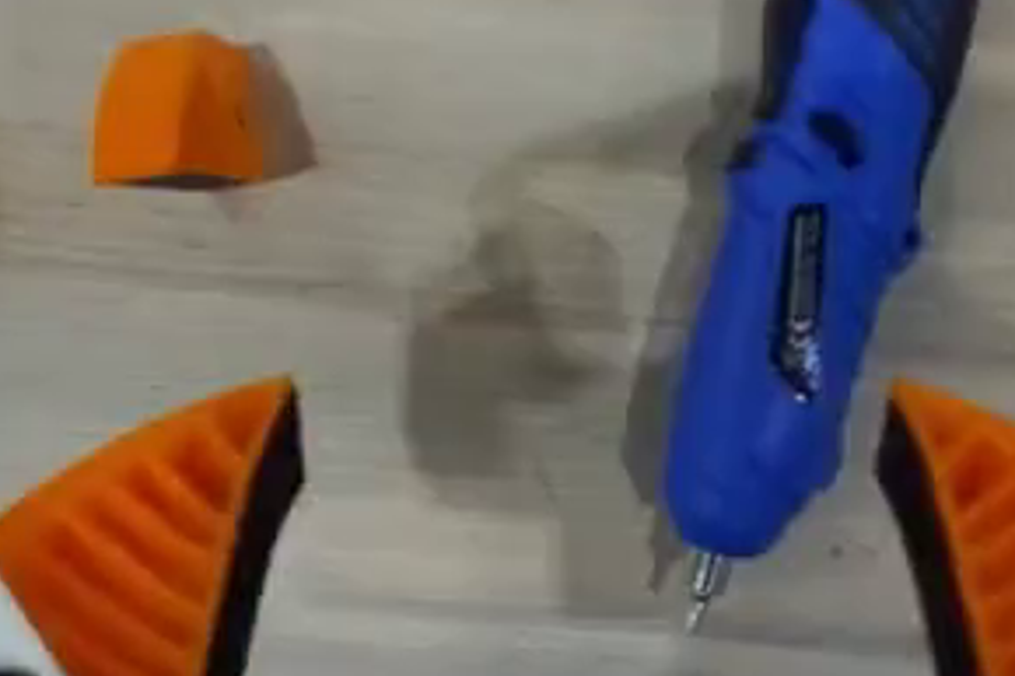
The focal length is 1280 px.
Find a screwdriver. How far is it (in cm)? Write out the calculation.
Pixel: (866, 36)
Edges: (728, 195), (918, 242)
Apparent size = sqrt((918 - 728)^2 + (242 - 195)^2) = 196 px
Actual size ≈ 5.2 cm
Depth = focal length * actual size / apparent size = 1280 * 5.2 / 196 = 34.0 cm
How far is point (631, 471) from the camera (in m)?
0.376
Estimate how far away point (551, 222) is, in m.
0.369
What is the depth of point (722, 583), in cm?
37.8
